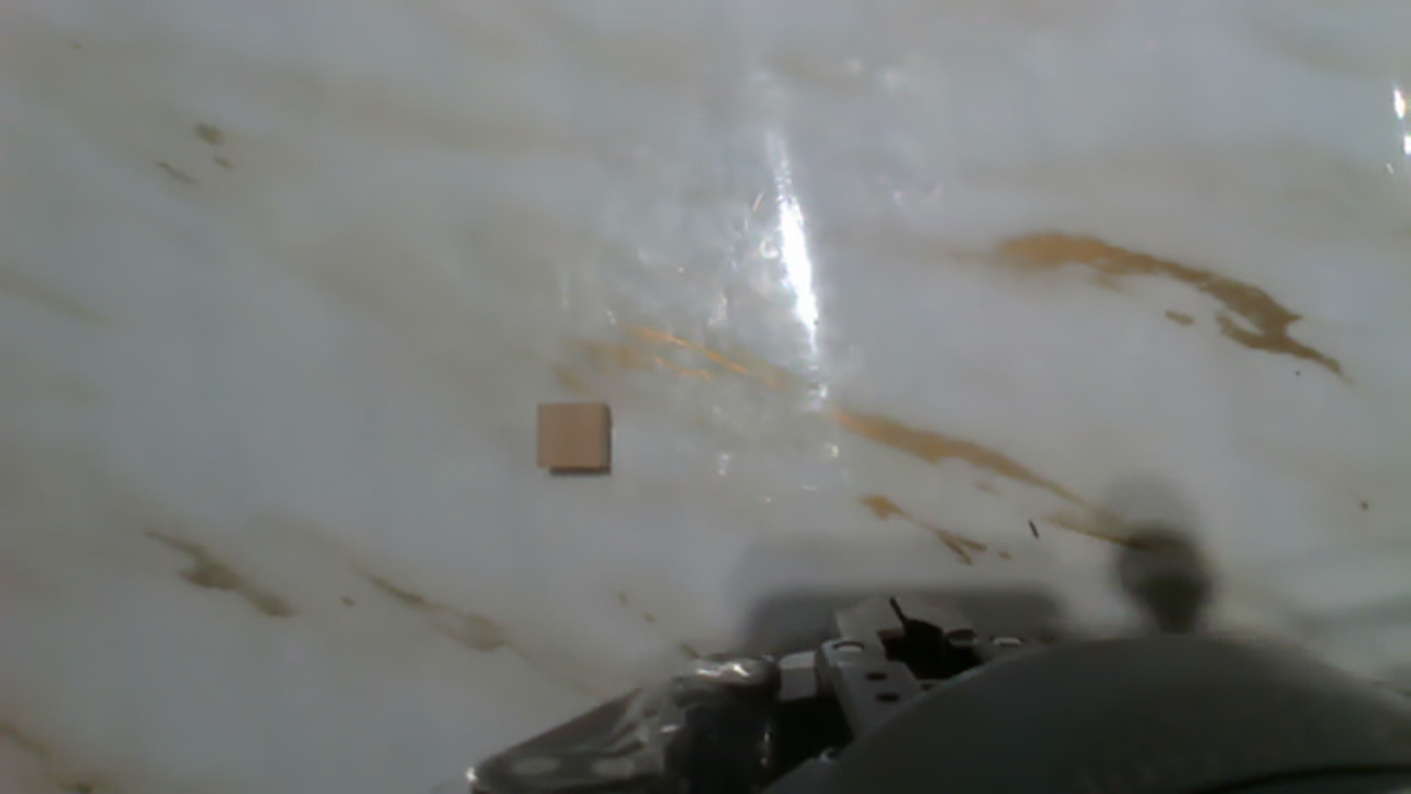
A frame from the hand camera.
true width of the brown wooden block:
2 cm
